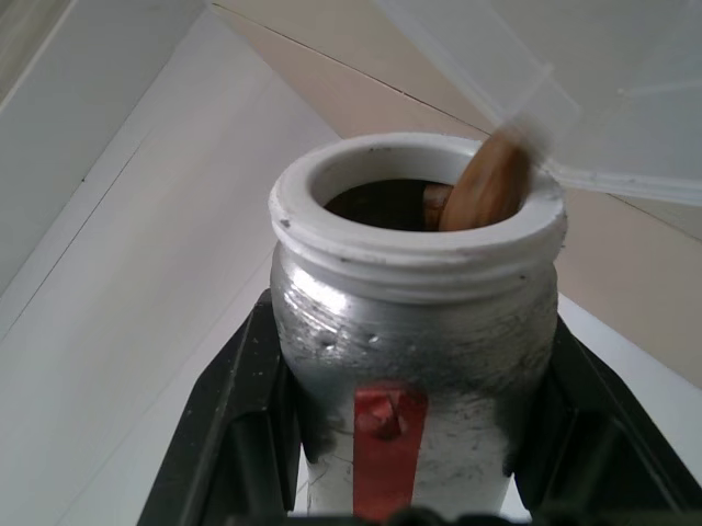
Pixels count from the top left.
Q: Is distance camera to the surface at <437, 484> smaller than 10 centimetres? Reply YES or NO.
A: YES
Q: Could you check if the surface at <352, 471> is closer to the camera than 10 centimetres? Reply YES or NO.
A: YES
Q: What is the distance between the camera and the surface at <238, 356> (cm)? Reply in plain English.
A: Looks like 6.7 centimetres.
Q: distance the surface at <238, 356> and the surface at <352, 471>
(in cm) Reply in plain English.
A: Estimated: 2.6 centimetres.
